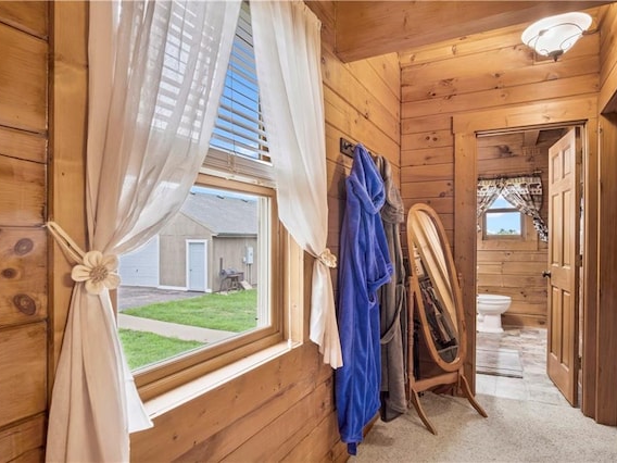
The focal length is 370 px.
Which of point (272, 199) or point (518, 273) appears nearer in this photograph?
point (272, 199)

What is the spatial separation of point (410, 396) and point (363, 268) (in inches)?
44.0

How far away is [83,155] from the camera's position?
0.79 metres

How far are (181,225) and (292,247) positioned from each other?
0.52 m

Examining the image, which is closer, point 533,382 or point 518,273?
point 533,382

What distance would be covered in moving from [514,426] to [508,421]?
2.7 inches

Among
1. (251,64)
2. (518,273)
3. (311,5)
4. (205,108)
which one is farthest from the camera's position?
(518,273)

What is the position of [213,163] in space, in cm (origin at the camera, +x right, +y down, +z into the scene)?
(-31, -22, 122)

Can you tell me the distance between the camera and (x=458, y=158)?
2.85 m

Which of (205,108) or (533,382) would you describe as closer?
(205,108)

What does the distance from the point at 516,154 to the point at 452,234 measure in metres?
2.91

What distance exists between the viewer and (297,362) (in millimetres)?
1578

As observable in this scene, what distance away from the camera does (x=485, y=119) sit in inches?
109

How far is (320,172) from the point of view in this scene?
157cm

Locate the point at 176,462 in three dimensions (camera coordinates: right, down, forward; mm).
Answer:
(-361, 633, 1021)

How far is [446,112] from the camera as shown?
9.57ft

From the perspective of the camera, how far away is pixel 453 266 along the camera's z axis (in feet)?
9.07

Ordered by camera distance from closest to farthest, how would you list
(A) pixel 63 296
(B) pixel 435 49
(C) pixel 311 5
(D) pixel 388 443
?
(A) pixel 63 296, (C) pixel 311 5, (D) pixel 388 443, (B) pixel 435 49

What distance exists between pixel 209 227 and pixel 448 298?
206cm

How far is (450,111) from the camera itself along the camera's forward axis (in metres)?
2.91

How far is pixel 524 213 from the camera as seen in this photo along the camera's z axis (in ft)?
16.5

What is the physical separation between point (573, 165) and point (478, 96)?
2.87ft

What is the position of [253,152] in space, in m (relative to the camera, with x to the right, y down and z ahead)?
(-0.21, -0.30, 1.42)
